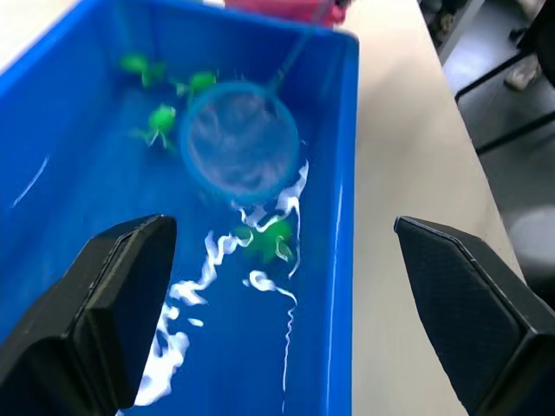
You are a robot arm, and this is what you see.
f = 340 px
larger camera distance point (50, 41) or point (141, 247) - Point (50, 41).
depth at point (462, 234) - 7.6 cm.
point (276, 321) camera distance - 18.2 cm.
